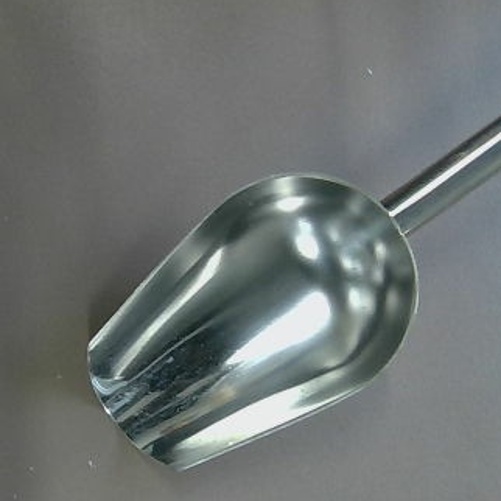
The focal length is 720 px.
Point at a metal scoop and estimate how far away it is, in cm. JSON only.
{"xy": [257, 313], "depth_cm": 31.1}
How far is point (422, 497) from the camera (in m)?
0.34
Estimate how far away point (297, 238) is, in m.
0.31
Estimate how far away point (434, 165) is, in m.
0.29
